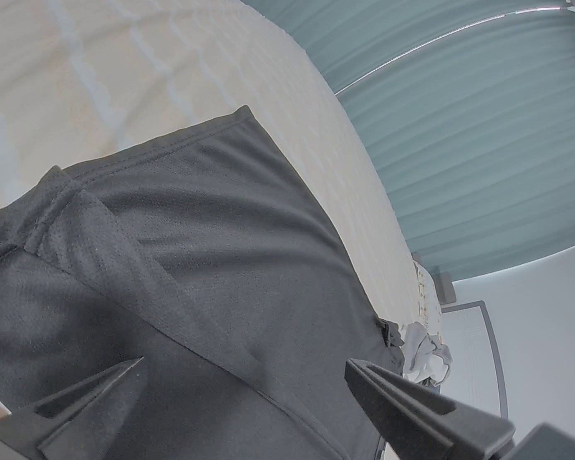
am i right that the spot at pixel [272, 419] is further from camera than the spot at pixel [67, 220]
Yes.
How much farther than the spot at pixel [159, 422] is the spot at pixel [323, 257] from the camera in inches? Leave out the unit.
7.9
What distance is there between the spot at pixel [272, 419] and the spot at pixel [77, 165] in inches? Leave out the unit.
8.7
The spot at pixel [77, 165] vs the spot at pixel [352, 426], which is nearer the lens?
spot at pixel [77, 165]
